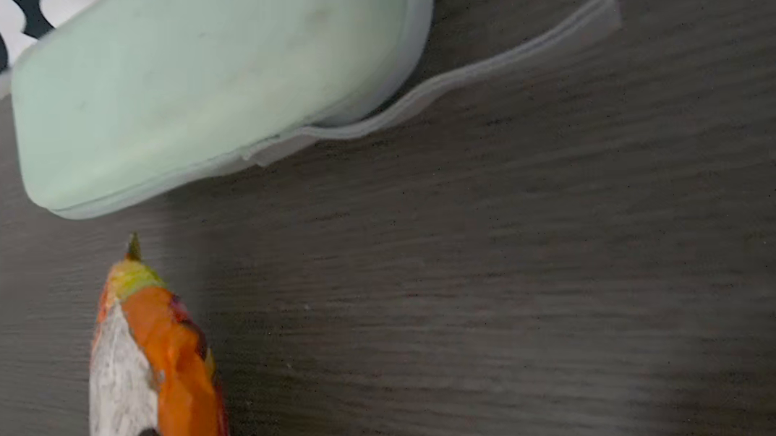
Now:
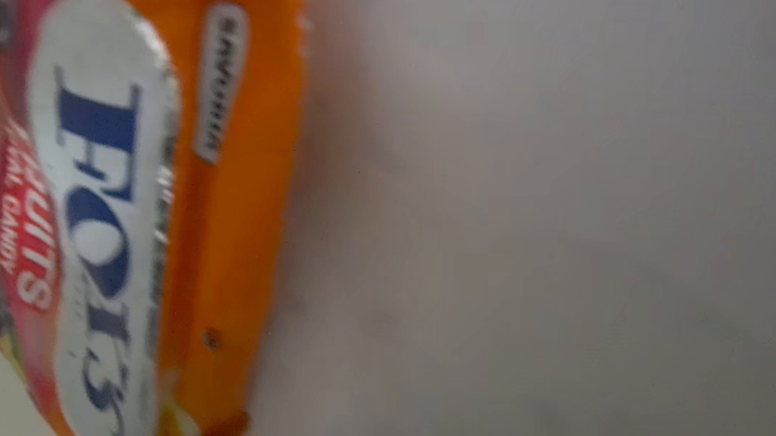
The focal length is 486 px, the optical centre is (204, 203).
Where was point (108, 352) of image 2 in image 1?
out of view
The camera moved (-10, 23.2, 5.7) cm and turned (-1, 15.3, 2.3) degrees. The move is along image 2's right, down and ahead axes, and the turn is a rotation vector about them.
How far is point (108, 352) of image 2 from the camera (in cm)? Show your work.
Match in image 1: out of view, so can't triangulate
Estimated depth ≈ 9.3 cm
